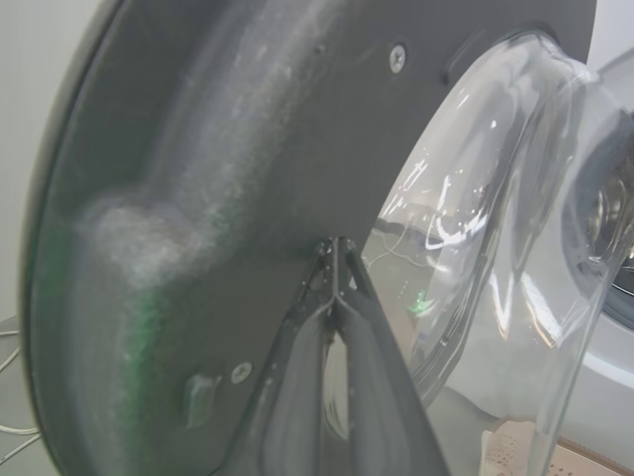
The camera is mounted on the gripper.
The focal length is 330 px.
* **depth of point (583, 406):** 477 millimeters
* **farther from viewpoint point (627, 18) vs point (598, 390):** point (598, 390)
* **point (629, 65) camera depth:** 311 millimeters
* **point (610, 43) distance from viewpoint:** 303 millimeters
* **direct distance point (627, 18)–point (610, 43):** 26 millimeters
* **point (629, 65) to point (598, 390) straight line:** 456 millimeters
